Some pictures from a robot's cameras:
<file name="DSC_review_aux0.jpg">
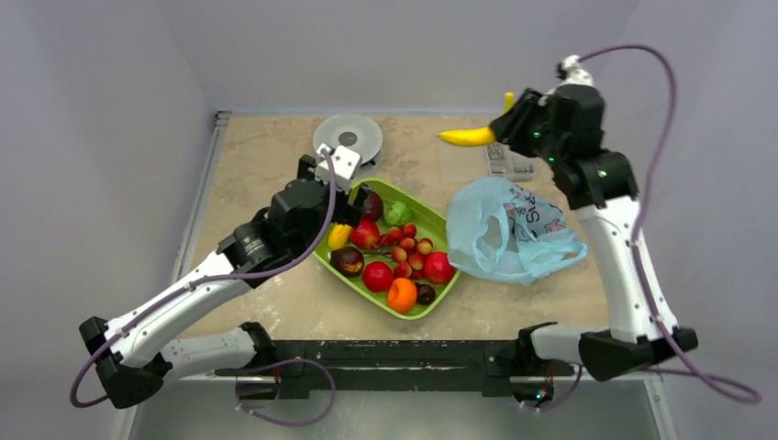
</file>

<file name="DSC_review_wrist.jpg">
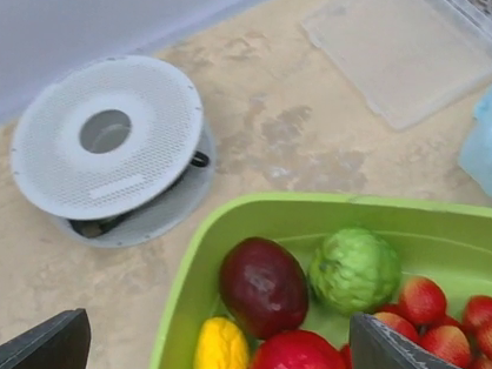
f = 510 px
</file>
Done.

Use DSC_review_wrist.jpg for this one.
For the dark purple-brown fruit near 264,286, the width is 2.7 inches.
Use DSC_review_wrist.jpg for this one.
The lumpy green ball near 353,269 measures 2.9 inches across.
